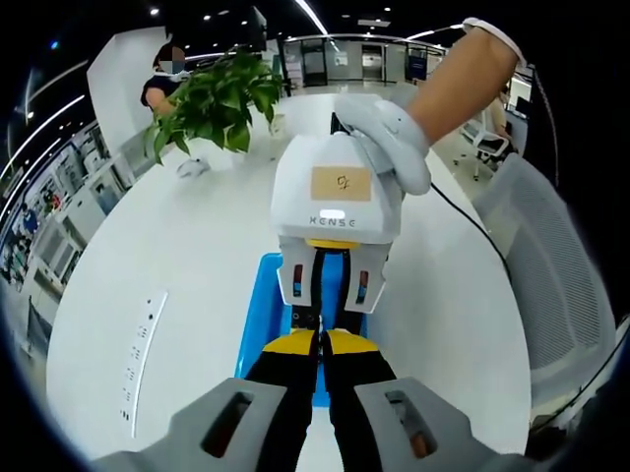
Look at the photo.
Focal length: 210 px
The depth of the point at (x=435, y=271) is 10.6 inches.
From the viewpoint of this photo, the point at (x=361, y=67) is 163.5 inches away.
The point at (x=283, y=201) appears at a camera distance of 3.6 inches.
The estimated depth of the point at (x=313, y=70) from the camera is 173.7 inches.
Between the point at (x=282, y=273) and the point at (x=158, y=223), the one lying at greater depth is the point at (x=158, y=223).
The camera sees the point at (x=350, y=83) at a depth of 180.5 inches.
